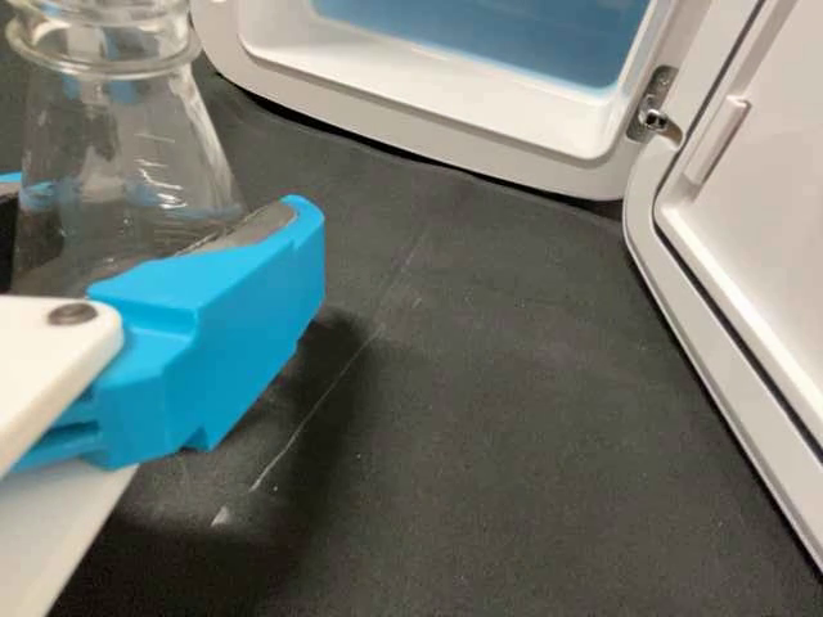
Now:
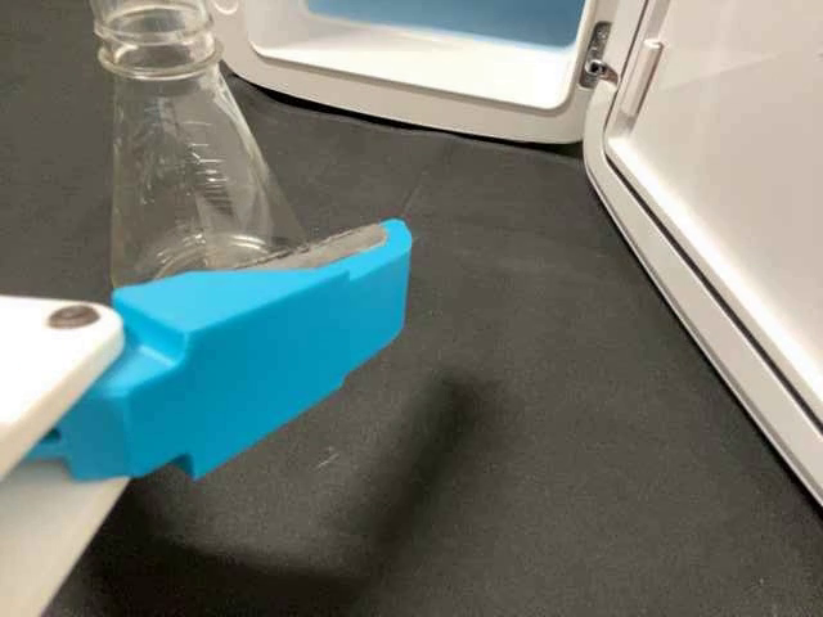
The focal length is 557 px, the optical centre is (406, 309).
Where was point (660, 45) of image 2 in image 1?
[746, 104]
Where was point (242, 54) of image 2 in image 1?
[230, 51]
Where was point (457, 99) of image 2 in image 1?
[478, 134]
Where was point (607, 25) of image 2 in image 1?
[671, 70]
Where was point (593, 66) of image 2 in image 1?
[650, 117]
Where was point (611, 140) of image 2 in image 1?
[665, 208]
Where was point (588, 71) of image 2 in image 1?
[642, 122]
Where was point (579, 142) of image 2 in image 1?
[617, 201]
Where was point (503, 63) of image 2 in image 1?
[533, 99]
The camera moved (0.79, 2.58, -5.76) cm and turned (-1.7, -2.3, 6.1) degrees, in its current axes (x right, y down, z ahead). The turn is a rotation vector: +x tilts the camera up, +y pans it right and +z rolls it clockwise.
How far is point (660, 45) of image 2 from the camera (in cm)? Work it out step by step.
Match in image 1: (746, 104)
Lens distortion: small
Corrected for the turn = (746, 104) rotated by (1.7, 2.3, -6.1) degrees = (756, 42)
Shift in x = 756 - 660 = 96 px
Pixels from centre = 756 - 406 = 350 px
Depth = (focal length × move right - pixels from centre × move ahead) / shift = (557 × 0.79 - 350 × (-5.76)) / 96 = (440.03 - (-2016)) / 96 = 2456.03 / 96 = 25.6 cm
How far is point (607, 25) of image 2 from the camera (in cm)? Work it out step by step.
Match in image 1: (671, 70)
Lens distortion: small
Corrected for the turn = (671, 70) rotated by (1.7, 2.3, -6.1) degrees = (674, 16)
Shift in x = 674 - 607 = 67 px
Pixels from centre = 674 - 406 = 268 px
Depth = (focal length × move right - pixels from centre × move ahead) / shift = (557 × 0.79 - 268 × (-5.76)) / 67 = (440.03 - (-1543.68)) / 67 = 1983.71 / 67 = 29.6 cm
